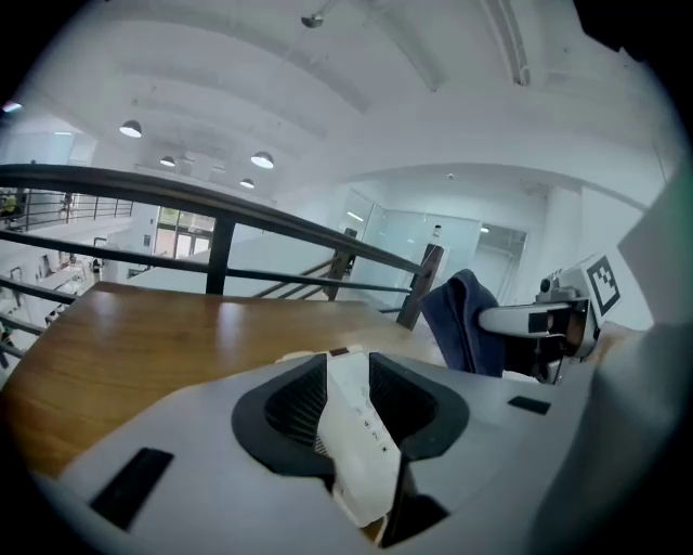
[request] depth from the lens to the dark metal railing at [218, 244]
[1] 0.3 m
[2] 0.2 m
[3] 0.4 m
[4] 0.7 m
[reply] 3
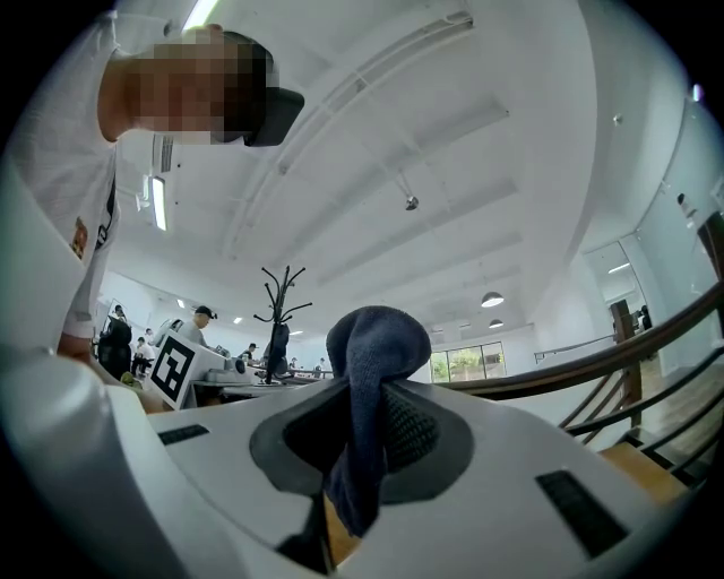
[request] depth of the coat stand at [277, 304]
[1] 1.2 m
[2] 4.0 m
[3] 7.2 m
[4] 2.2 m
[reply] 1
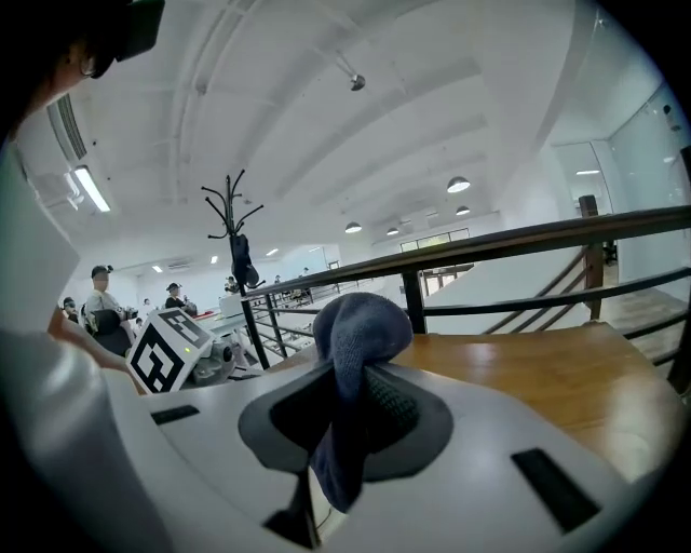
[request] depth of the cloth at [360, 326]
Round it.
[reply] 0.1 m
